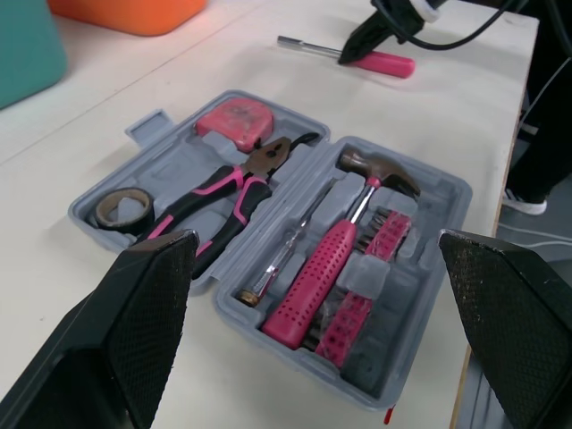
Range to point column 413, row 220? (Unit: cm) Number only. 27.7
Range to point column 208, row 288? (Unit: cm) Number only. 24.0
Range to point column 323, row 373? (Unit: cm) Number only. 19.2
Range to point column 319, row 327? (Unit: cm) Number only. 21.9
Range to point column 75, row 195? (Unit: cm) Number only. 28.7
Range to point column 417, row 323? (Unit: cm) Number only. 21.9
